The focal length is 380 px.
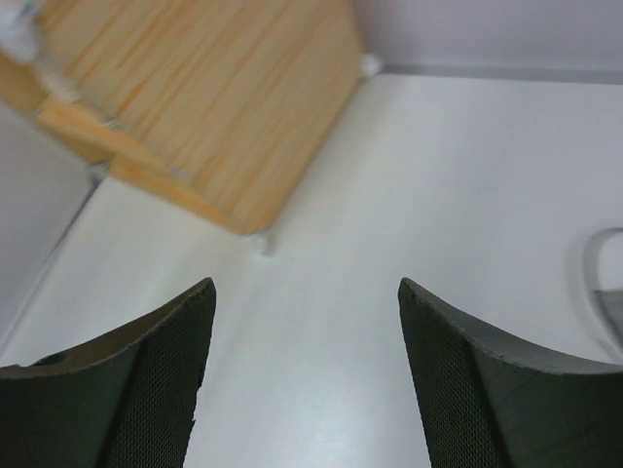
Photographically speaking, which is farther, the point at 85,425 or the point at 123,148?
the point at 123,148

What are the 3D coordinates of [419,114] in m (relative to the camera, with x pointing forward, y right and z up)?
(0.489, 0.141, 0.155)

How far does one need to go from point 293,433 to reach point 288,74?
0.387 m

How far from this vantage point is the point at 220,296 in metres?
0.470

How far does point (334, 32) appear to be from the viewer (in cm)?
48.4

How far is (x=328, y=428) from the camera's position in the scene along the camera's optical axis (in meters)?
0.360

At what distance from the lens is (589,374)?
4.7 cm

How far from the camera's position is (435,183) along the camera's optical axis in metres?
0.436

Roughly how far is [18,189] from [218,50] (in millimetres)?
465

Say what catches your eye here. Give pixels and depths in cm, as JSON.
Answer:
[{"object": "cabinet", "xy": [214, 107], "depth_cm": 37.5}]

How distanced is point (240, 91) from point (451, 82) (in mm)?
280

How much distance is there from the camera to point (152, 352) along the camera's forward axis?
0.293ft

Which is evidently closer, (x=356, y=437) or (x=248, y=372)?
(x=356, y=437)

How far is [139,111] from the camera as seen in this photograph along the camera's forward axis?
0.317m

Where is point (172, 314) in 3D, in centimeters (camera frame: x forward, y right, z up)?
(10.6, -3.8, -2.2)

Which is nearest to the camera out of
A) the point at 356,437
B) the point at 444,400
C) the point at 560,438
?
the point at 560,438

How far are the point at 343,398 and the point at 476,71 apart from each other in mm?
431

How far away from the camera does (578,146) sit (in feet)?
1.301
